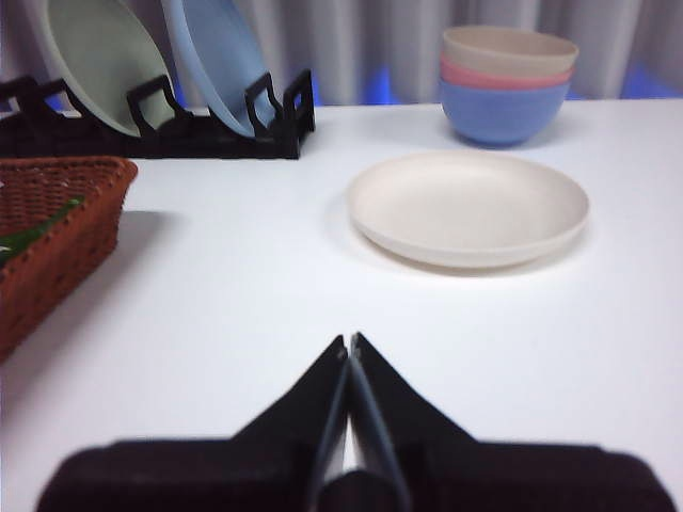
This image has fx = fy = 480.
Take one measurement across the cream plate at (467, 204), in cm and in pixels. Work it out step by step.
Actual span: about 19.2 cm
Edges: (347, 201), (586, 218)
Span in the image = sqrt((586 - 347)^2 + (218 - 201)^2) = 240 px
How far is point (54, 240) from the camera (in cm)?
29.9
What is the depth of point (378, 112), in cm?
73.3
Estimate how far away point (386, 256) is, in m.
0.387
